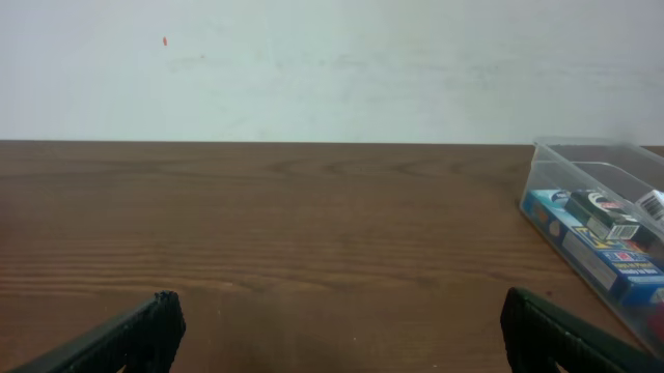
distance, fingertips to the blue box at [614, 265] (meters) = 0.35
the container at [600, 232] left or right of hand = right
fingertips to the container at [600, 232] along approach axis (meters) = 0.22
